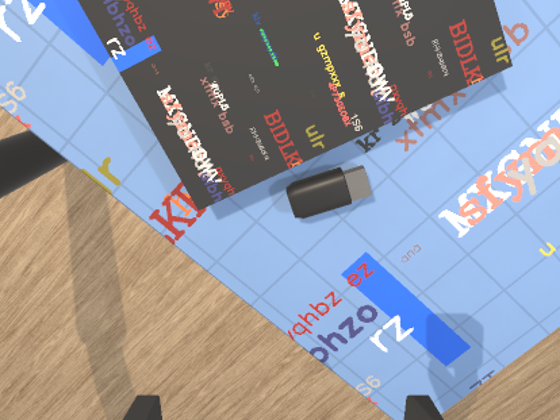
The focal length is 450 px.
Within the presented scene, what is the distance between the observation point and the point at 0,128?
3.636 ft

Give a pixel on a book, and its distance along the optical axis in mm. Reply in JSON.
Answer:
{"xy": [290, 49], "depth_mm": 271}

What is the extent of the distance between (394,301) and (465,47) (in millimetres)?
197

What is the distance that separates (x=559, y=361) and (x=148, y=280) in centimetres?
123.4

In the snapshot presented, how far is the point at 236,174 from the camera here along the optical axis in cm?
29.8

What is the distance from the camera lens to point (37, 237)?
3.964 feet

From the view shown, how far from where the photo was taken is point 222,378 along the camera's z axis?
4.503ft

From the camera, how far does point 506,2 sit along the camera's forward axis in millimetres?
289

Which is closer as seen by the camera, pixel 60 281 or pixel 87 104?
pixel 87 104

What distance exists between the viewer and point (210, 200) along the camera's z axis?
0.304m

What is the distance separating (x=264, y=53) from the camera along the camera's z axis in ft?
0.893

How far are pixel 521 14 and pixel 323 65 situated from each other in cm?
13.6

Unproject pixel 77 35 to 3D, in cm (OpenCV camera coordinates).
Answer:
(-13.3, -11.4, 29.5)

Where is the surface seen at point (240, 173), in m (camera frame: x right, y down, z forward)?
(-0.026, -0.024, 0.298)

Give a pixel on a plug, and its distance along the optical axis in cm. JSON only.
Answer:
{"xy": [328, 191], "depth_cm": 31.2}

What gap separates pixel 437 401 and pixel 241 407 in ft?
3.721

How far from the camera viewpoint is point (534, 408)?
141.8 centimetres
